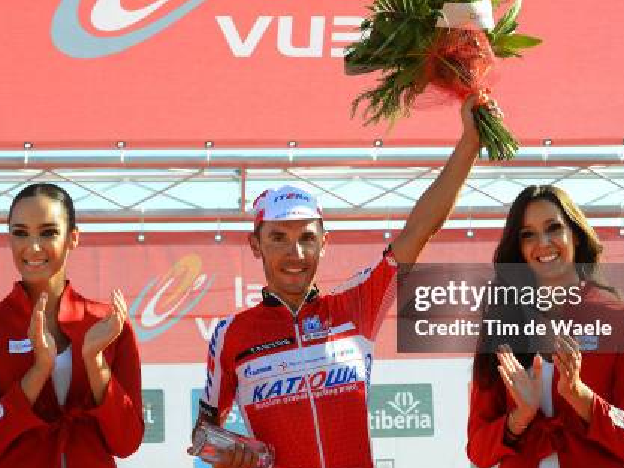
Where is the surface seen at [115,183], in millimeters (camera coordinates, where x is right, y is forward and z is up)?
(-695, 9929, 180)

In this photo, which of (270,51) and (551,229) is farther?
(270,51)

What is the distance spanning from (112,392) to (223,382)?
0.45m

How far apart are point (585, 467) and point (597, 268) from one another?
782mm

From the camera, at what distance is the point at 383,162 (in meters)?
9.87

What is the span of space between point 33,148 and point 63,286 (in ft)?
7.11

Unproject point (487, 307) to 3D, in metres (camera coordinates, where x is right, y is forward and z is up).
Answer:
(0.48, 7.70, -0.20)

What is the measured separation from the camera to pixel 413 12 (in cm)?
721

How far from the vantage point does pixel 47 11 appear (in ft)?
33.0

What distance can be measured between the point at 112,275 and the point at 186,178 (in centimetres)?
44

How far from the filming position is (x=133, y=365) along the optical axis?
7606 millimetres

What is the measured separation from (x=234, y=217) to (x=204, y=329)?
0.42 meters

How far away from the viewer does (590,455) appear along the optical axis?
24.0ft

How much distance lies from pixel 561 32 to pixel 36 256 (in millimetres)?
3244

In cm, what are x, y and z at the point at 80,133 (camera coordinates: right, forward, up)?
(-82, 992, 36)

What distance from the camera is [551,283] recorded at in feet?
25.4

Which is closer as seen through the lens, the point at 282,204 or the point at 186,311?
the point at 282,204

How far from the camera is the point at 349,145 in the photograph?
9.97 metres

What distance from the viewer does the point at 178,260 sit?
391 inches

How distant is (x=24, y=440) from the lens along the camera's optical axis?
7323 mm

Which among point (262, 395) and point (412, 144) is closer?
point (262, 395)
